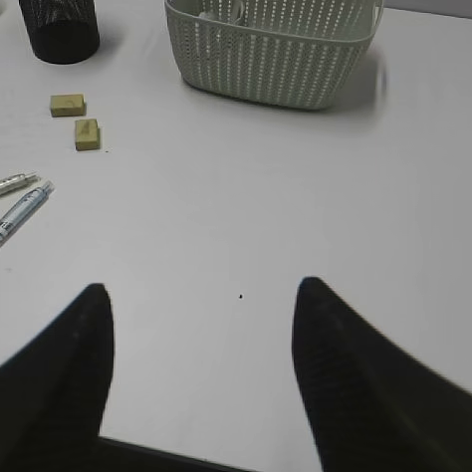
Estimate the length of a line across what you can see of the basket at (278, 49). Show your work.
Actual size ≈ 18.5 cm
Opposite edges: (173, 51), (364, 51)
Apparent size = 364 - 173 = 191 px
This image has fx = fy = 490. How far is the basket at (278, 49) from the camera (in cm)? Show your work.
Distance from the camera = focal length · actual size / apparent size = 490 · 18.5 / 191 = 47.5 cm
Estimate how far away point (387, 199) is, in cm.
43.8
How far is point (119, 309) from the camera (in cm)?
36.5
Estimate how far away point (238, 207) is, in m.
0.428
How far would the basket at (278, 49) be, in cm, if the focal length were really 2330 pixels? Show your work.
Distance from the camera = focal length · actual size / apparent size = 2330 · 18.5 / 191 = 225.7 cm
